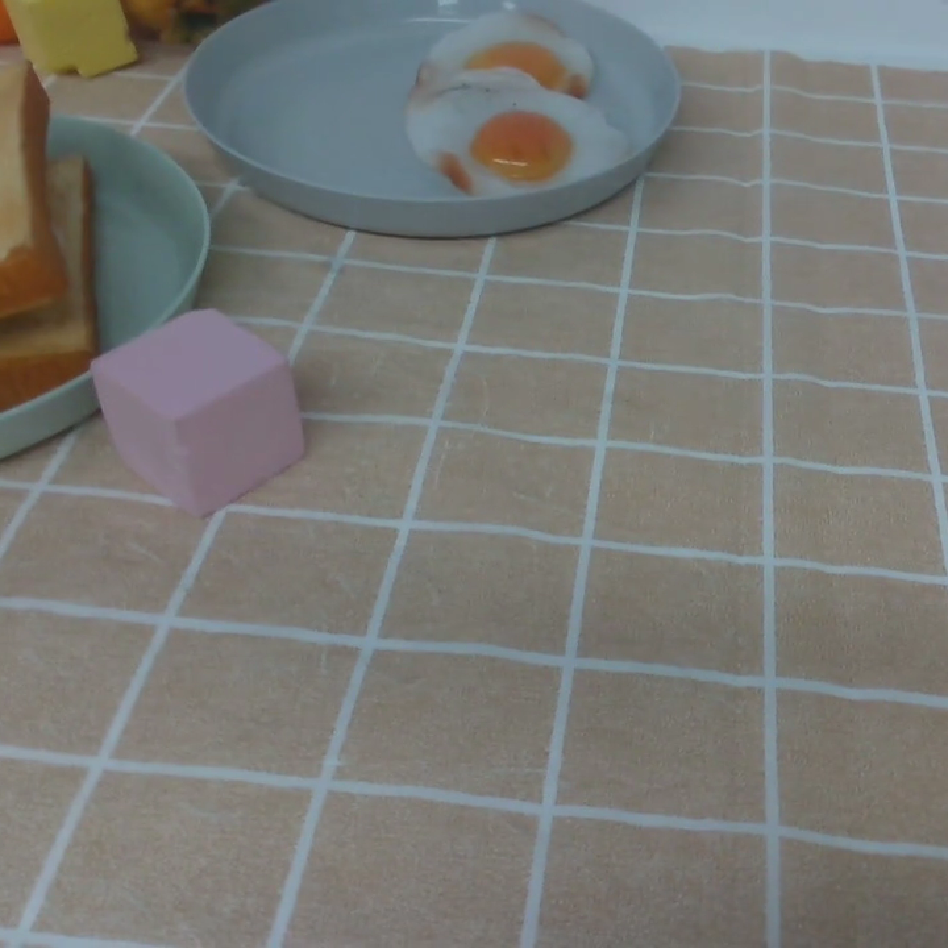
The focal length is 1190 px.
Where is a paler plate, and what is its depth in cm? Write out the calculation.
Location: (298, 80)
Opposite edges: (194, 118), (673, 118)
Span in the image = 673 − 194 = 479 px
Real span ≈ 17.9 cm
Depth = focal length × real span / span in the image = 1190 × 17.9 / 479 = 44.5 cm
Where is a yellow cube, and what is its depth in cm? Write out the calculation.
Location: (92, 48)
Opposite edges: (19, 38), (131, 38)
Span in the image = 131 − 19 = 112 px
Real span ≈ 4.3 cm
Depth = focal length × real span / span in the image = 1190 × 4.3 / 112 = 45.7 cm
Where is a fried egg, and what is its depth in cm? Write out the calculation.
Location: (508, 41)
Opposite edges: (435, 44), (591, 57)
Span in the image = √((591 − 435)² + (57 − 44)²) = 157 px
Real span ≈ 6.7 cm
Depth = focal length × real span / span in the image = 1190 × 6.7 / 157 = 50.8 cm
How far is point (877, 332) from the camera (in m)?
0.39
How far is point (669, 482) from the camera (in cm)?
33.3
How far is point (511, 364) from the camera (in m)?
0.37
